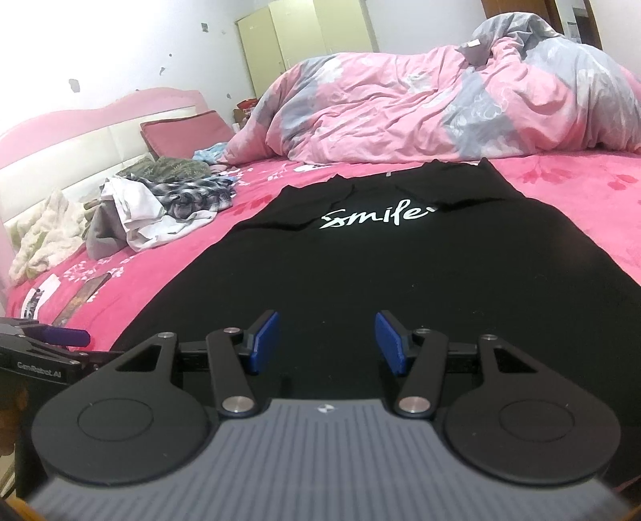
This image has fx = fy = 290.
| direct distance the surface at (141, 351)–the surface at (494, 312) | 197 millimetres |
| farther from camera (the surface at (502, 312) vs the surface at (141, 351)) | the surface at (502, 312) |
| measured depth of the surface at (128, 233) | 519 millimetres |
| viewer distance to the surface at (450, 271) | 234 millimetres |
| the surface at (212, 10) camera distance | 1710 millimetres |
| straight-line distance the surface at (502, 312) to the surface at (450, 271) | 69 millimetres |
